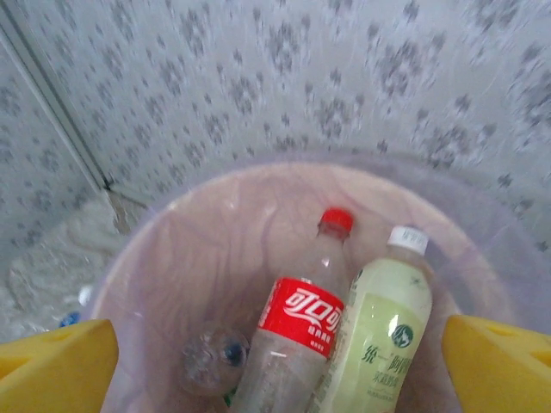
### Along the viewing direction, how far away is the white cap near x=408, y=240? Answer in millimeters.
271 millimetres

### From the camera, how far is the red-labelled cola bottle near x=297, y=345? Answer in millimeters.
243 millimetres

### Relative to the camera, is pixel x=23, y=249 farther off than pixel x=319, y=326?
yep

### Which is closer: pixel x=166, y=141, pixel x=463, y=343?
pixel x=463, y=343

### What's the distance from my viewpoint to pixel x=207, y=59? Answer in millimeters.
394 millimetres

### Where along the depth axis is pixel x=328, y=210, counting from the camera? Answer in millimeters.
324 millimetres

